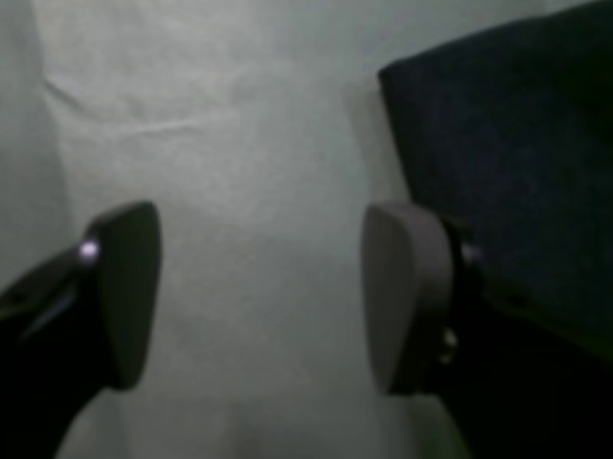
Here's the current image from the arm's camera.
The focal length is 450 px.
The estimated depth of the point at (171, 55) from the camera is 0.22 m.
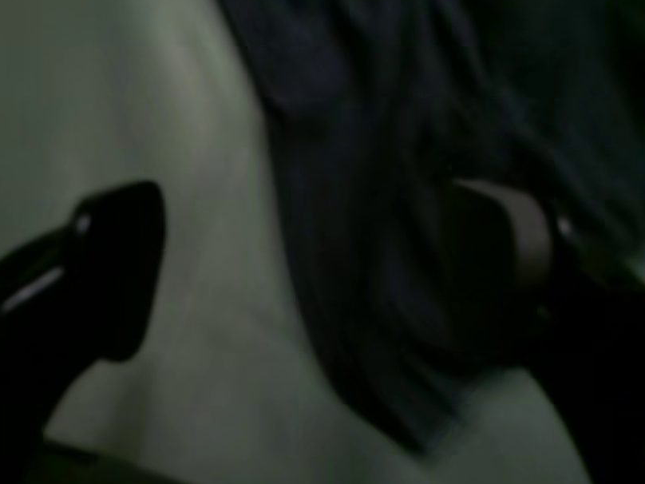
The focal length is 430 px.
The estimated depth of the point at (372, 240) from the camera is 0.20 m.
